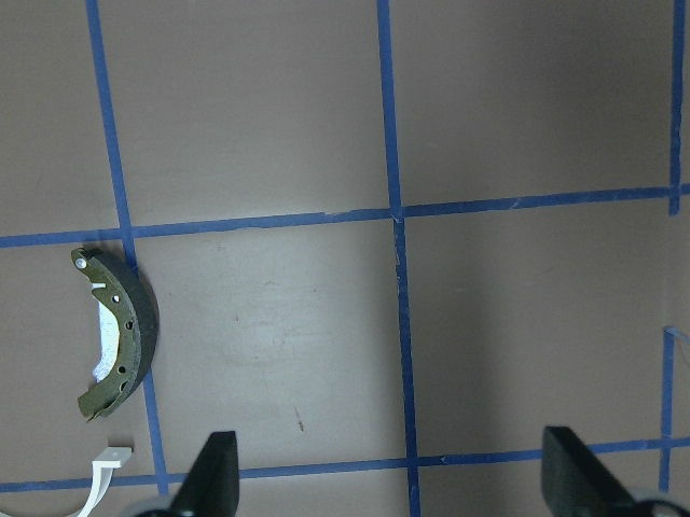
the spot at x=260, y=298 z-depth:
453 mm
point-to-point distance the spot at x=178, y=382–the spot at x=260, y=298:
114 mm
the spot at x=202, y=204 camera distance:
435 mm
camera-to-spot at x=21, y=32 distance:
404 mm
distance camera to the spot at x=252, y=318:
457 mm
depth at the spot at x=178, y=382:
470 mm
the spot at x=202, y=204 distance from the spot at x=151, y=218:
47 mm
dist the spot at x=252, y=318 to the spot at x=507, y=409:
254 mm
